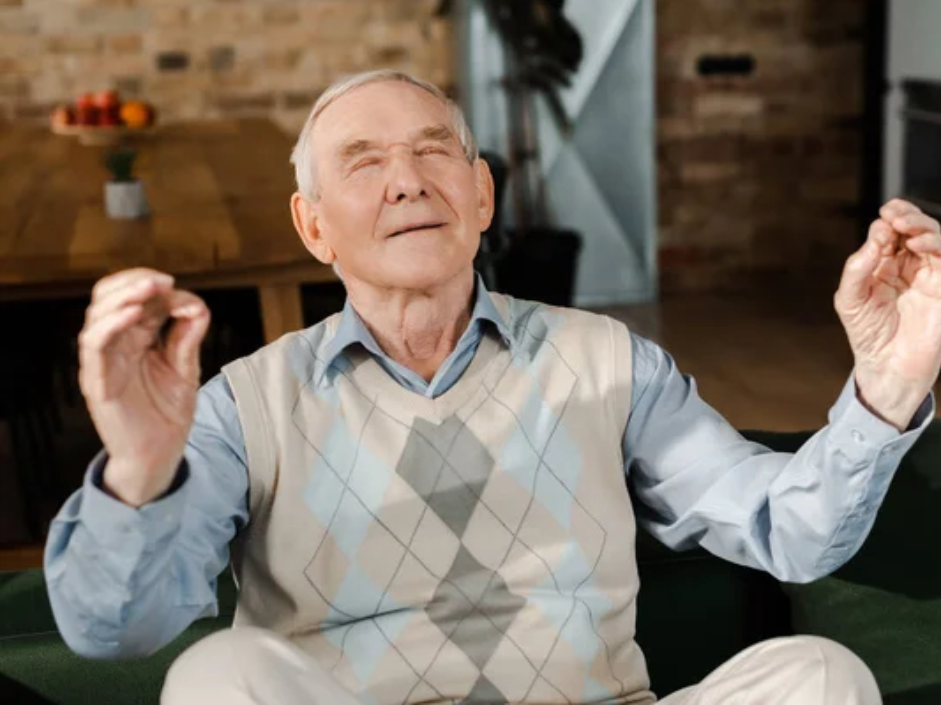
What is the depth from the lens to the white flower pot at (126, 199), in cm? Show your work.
Edge pixels: (104, 200), (147, 200)
Real size across the line of sight ≈ 9.6 cm
Size in the image = 147 - 104 = 43 px
Focal length ≈ 1500 px
Distance = focal length · real size / size in the image = 1500 · 9.6 / 43 = 334.9 cm
